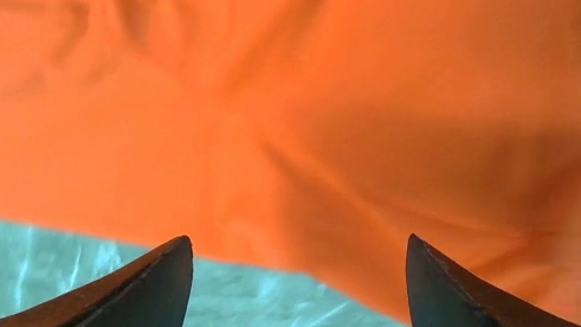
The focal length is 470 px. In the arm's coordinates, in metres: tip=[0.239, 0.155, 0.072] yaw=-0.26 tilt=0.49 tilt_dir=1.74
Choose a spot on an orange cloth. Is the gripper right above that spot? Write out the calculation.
Orange cloth: at (295, 89)
Going straight down, the gripper lands at: (334, 171)
Gap right in the picture ≈ -0.017 m
Gap up in the picture ≈ 0.037 m
Picture right, in the arm's axes = (cos(yaw), sin(yaw)) = (cos(-0.26), sin(-0.26)) = (0.966, -0.257)
Picture up, in the arm's axes = (-sin(yaw), cos(yaw)) = (0.257, 0.966)
Move = gap right * picture right + gap up * picture up = -0.017 * (0.966, -0.257) + 0.037 * (0.257, 0.966) = (-0.007, 0.040) m
Target = tip + move = (0.239, 0.155) + (-0.007, 0.040) = (0.232, 0.195) m
Length of the move = sqrt((-0.007)^2 + 0.040^2) = 0.041 m
Lined up (within 0.02 m)? 0.041 >= 0.02, so no
